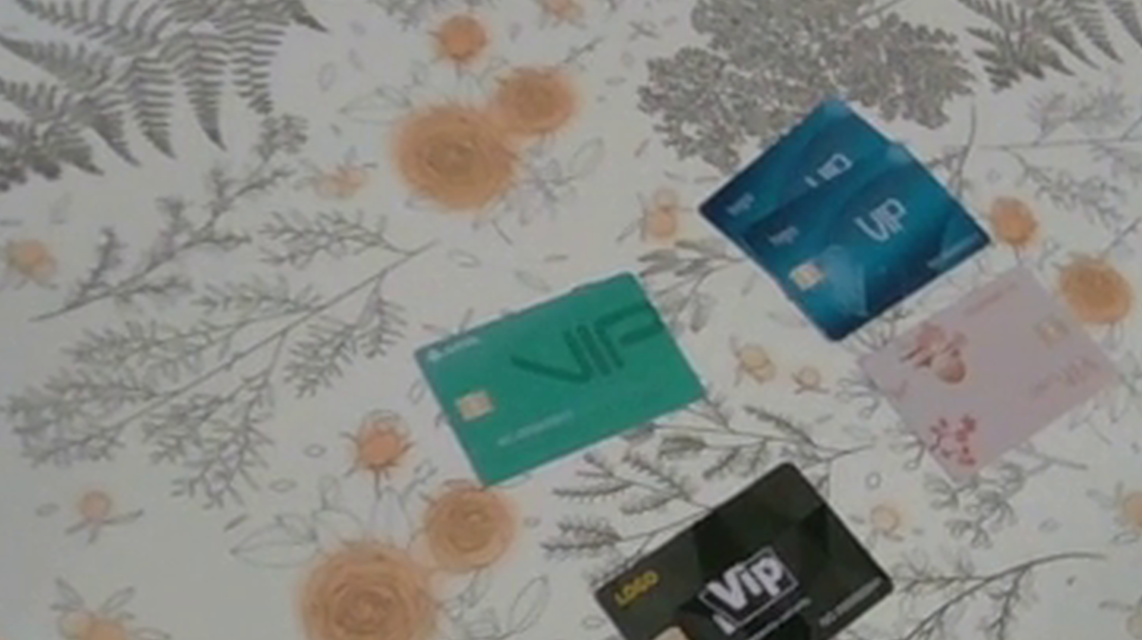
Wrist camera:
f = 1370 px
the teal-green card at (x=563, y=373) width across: 52 mm
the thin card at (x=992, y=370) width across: 52 mm
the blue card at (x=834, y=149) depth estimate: 521 mm
